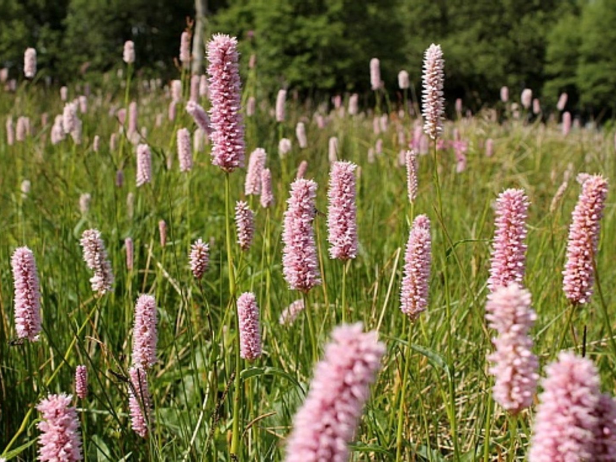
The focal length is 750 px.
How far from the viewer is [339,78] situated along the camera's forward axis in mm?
27664

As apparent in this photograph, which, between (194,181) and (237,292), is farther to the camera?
(194,181)

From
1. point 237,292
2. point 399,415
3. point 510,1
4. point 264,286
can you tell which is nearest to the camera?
point 399,415

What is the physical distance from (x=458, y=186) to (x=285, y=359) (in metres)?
2.33

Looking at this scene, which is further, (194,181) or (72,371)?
(194,181)

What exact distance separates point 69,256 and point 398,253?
133 cm

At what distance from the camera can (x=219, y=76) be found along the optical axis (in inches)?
47.7

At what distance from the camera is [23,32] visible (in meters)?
24.9

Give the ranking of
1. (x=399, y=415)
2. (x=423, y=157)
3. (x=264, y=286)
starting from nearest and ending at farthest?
(x=399, y=415) → (x=264, y=286) → (x=423, y=157)

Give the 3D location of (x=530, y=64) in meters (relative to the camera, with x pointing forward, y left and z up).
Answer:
(38.85, -11.51, 8.61)

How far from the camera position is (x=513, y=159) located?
6503 mm

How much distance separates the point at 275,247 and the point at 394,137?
9.00ft

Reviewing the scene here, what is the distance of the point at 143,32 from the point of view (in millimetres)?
29212

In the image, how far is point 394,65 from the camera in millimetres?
28067

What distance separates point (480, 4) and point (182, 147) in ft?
132

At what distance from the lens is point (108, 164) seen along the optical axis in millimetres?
3775

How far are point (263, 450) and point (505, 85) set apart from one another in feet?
127

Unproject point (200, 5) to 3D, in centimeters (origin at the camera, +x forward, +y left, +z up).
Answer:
(1642, 236, 493)

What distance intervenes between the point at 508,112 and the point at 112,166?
454 centimetres

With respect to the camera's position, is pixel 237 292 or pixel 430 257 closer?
pixel 430 257

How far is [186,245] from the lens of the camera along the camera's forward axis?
9.90 ft

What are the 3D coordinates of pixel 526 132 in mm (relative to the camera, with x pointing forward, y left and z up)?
(6809, -1974, 893)

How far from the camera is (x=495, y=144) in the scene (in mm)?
6647
